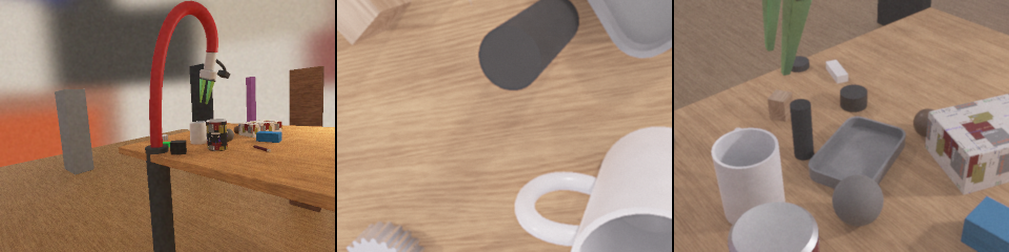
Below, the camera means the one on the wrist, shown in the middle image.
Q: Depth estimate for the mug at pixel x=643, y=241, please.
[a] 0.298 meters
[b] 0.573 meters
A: a
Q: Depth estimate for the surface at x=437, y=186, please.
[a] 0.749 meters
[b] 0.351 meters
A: b
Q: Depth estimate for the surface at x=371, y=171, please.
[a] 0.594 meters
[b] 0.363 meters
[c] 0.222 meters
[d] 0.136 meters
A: b
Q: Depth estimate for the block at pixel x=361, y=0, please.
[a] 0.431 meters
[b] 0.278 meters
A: b
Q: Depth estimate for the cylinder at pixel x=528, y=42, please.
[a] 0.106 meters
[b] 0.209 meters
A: b
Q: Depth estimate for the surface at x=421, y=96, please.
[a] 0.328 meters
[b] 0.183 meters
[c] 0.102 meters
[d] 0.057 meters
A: a
